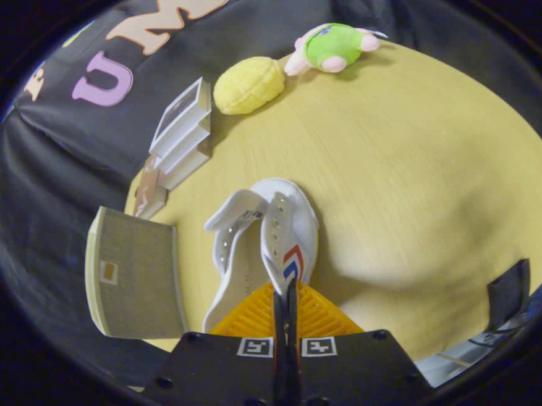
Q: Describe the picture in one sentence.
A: A fisheye view from a gripper with orange fingers at a white shoe on a pale yellow round table, with boxes, a yellow object and a pink and green plush toy around it, and wooden letters against a black backdrop.
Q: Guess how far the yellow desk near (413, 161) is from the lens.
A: 18.2 cm.
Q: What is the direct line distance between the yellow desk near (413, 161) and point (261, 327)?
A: 23.0 cm.
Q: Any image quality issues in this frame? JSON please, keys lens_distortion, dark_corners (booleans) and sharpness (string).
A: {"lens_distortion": true, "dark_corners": true, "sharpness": "slightly soft"}
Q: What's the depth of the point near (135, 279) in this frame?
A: 26.9 cm.
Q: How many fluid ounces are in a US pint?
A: A US pint is 16 US fluid ounces.
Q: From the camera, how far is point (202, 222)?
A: 36.2 cm.
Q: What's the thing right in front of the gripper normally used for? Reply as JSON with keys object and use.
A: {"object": "white shoe", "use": "worn on the foot for walking"}
